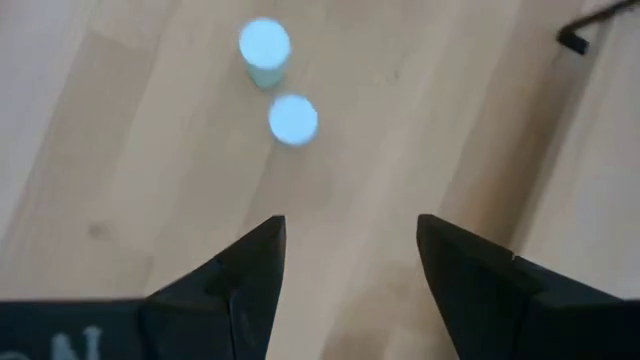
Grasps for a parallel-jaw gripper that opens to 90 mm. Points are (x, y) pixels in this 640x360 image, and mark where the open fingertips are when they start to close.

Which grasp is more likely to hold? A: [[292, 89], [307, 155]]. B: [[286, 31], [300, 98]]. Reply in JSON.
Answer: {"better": "A", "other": "finger_hits_object"}

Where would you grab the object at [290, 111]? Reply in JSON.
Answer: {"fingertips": [[283, 156], [287, 91]]}

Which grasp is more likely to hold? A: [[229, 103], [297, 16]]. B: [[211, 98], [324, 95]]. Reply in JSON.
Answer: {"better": "A", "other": "slips"}

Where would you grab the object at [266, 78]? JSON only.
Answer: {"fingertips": [[227, 63], [304, 60]]}

